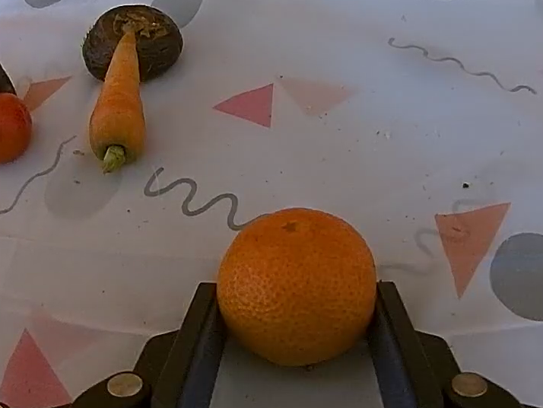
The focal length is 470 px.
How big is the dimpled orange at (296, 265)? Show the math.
Actual size ≈ 3.8 cm
Edges: (296, 208), (296, 367)
Size in pixels = 367 - 208 = 159 px
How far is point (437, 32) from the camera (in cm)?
20.9
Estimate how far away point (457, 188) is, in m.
0.15
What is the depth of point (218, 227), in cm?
14.4
